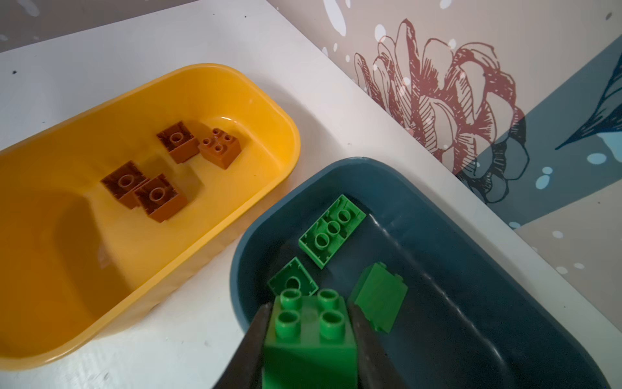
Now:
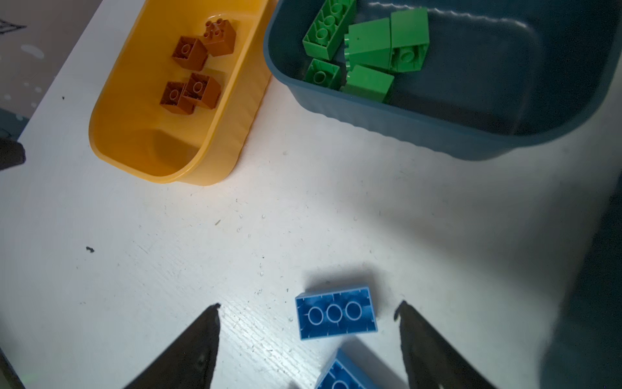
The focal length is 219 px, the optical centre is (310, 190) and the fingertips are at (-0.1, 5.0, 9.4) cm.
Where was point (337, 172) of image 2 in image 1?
out of view
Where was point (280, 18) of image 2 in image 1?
[286, 206]
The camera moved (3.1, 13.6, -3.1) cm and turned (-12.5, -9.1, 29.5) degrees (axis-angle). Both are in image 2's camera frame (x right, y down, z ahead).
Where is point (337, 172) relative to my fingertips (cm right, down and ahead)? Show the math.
In image 1: out of view, so can't triangulate
Estimated depth ≈ 22.6 cm
Right of the camera ≈ 2.8 cm
Down from the camera ≈ -1.7 cm
From the fingertips = (right, down, depth) - fingertips = (2.8, -1.7, 22.6) - (-0.1, 5.0, 9.4) = (2.9, -6.7, 13.2) cm
Is that point where the fingertips would close? no
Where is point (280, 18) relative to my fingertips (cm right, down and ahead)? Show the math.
In image 1: (286, 206)
Lens distortion: small
With the camera's turn undone = (286, 206) rotated by (12.5, 9.1, -29.5) degrees = (318, 161)
Parallax in y = 161 - 18 = 143 px
Pixels from centre = 161 - 190 = -29 px
Depth = (focal length · move down - pixels from centre · move ahead) / parallax = (219 · 13.6 - (-29) · (-3.1)) / 143 = (2978.4 - 89.9) / 143 = 2888.5 / 143 = 20.2 cm
Right of the camera ≈ -2.8 cm
Down from the camera ≈ -14.9 cm
From the fingertips = (right, down, depth) - fingertips = (-2.8, -14.9, 20.2) - (-0.1, 5.0, 9.4) = (-2.7, -19.9, 10.8) cm
Is that point where the fingertips would close? no
